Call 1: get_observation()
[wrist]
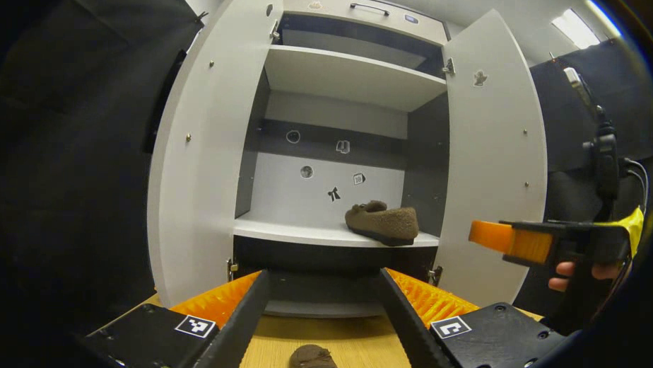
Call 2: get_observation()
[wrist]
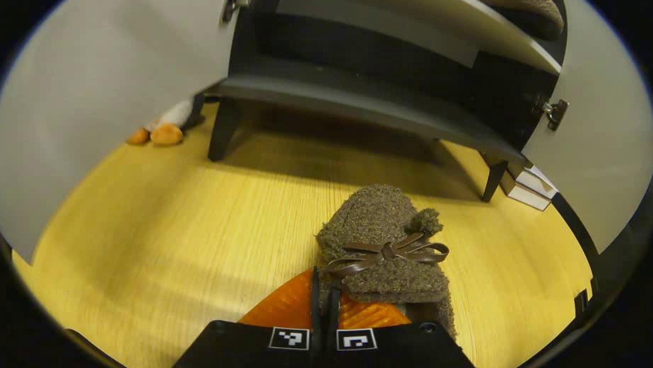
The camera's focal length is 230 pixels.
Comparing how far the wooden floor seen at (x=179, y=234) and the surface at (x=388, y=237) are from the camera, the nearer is the surface at (x=388, y=237).
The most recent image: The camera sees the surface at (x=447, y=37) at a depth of 32.1 cm.
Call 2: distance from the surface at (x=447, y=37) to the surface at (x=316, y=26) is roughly 27.2 cm
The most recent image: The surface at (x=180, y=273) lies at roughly 15.7 cm from the camera.
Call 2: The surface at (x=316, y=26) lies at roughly 33.0 cm from the camera.
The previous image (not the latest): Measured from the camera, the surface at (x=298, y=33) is 53.6 cm away.
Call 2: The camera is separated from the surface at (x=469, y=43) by 32.5 cm.
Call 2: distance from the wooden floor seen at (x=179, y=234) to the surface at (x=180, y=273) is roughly 4.9 cm
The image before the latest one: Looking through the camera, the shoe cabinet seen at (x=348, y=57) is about 45.8 cm away.
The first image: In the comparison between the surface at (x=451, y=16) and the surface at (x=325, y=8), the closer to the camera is the surface at (x=325, y=8).
